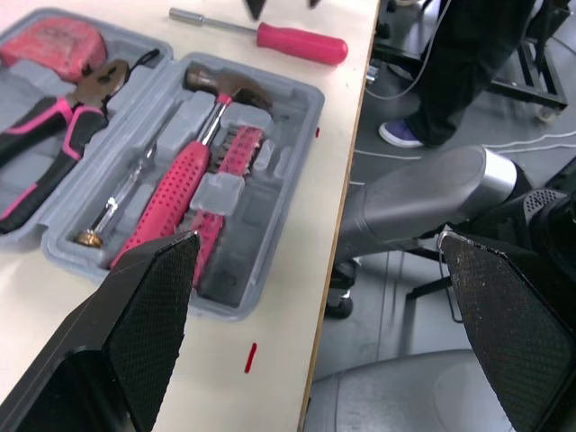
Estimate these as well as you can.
[INFO] distance camera to the spot at (235, 103): 27.0cm
[INFO] distance camera to the spot at (536, 391): 6.4cm
[INFO] distance camera to the spot at (38, 191): 20.5cm
[INFO] distance camera to the spot at (454, 244): 9.9cm
